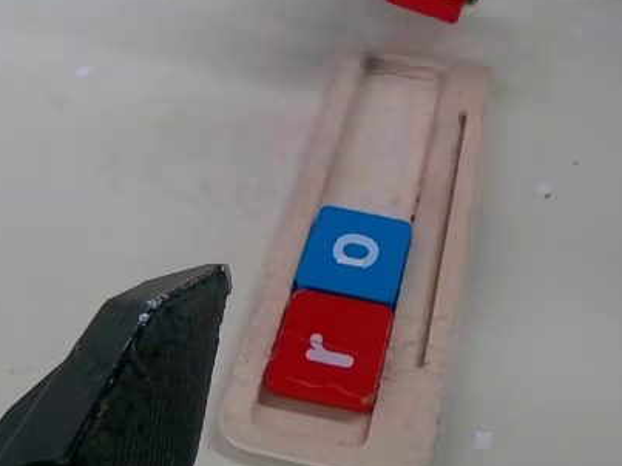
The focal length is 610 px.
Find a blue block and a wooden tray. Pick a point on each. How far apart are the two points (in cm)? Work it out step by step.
Blue block: pixel (355, 253), depth ~ 18.7 cm
Wooden tray: pixel (395, 138), depth ~ 21.9 cm
Offset in the image plane ~ 4.3 cm
Depth offset = 21.9 - 18.7 = 3.2 cm
Distance = sqrt(offset in the image plane**2 + depth offset**2) = sqrt(4.3**2 + 3.2**2) = 5.4 cm
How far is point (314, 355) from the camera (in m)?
0.17
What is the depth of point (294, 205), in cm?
20.0
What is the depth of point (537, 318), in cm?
18.6
